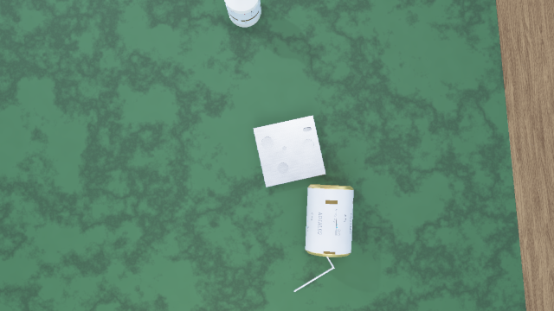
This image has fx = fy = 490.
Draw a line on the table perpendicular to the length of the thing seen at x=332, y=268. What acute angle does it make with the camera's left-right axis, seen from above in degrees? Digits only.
57
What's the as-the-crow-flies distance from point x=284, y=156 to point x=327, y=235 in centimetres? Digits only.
15.2
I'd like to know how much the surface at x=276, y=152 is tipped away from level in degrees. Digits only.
1
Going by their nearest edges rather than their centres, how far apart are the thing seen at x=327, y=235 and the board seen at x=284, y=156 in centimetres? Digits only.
1.3
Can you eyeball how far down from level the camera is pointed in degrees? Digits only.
88
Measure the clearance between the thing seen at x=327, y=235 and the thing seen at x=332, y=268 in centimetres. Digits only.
0.6
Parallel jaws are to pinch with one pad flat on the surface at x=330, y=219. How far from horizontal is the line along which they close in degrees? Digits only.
86
